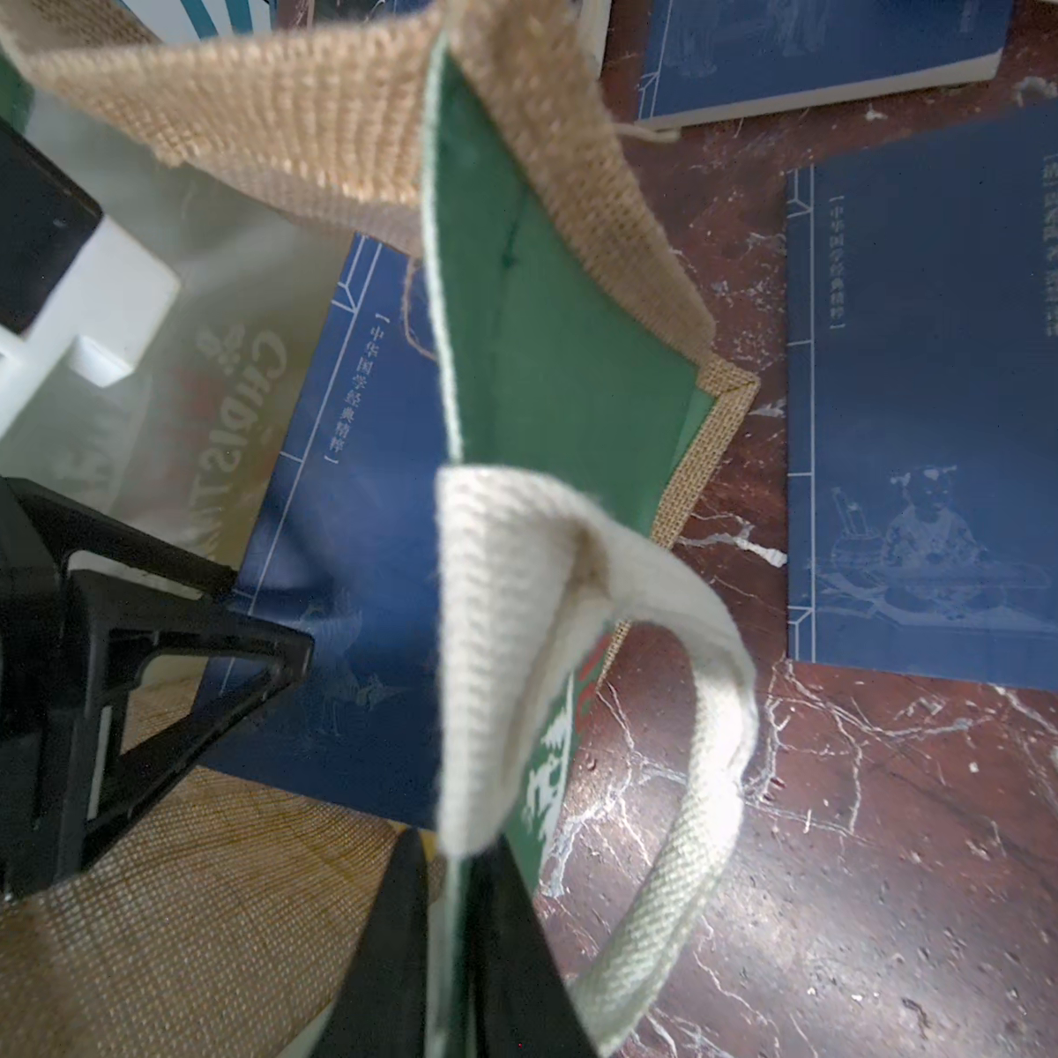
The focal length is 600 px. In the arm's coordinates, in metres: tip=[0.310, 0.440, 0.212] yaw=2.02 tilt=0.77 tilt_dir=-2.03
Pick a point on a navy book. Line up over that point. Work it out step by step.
Navy book: pixel (1046, 332)
Spot straight below the gripper: (676, 692)
Error right in the picture ≈ 0.126 m
Error up in the picture ≈ 0.123 m
Picture right, in the arm's axes = (cos(yaw), sin(yaw)) = (cos(2.02), sin(2.02)) = (-0.434, 0.901)
Picture up, in the arm's axes = (-sin(yaw), cos(yaw)) = (-0.901, -0.434)
Move = error right × picture right + error up × picture up = 0.126 × (-0.434, 0.901) + 0.123 × (-0.901, -0.434) = (-0.166, 0.060) m
New position = tip + move = (0.310, 0.440) + (-0.166, 0.060) = (0.144, 0.500) m
Distance to move = √((-0.166)² + 0.060²) = 0.177 m
Lined up before the move (within 0.02 m)? 0.177 ≥ 0.02, so no
